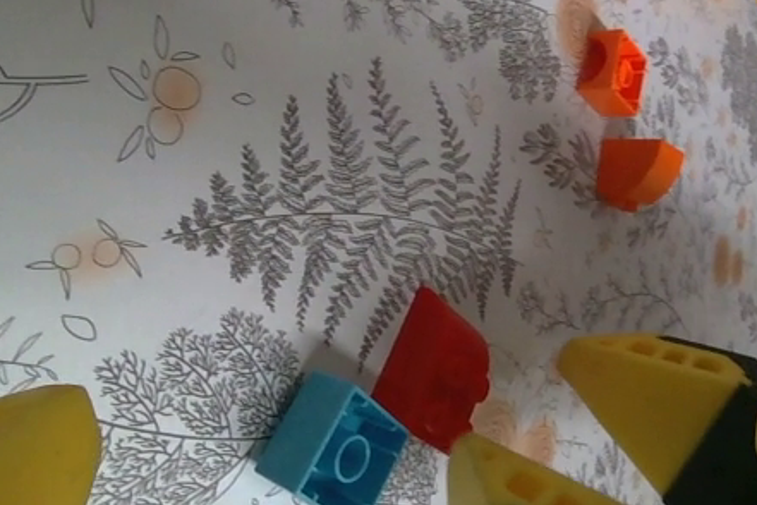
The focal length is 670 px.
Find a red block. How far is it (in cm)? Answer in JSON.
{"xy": [433, 380], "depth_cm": 21.8}
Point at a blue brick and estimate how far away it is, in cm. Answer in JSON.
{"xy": [333, 449], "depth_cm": 18.4}
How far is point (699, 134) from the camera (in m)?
0.447
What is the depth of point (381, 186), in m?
0.224
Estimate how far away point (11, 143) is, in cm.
14.0
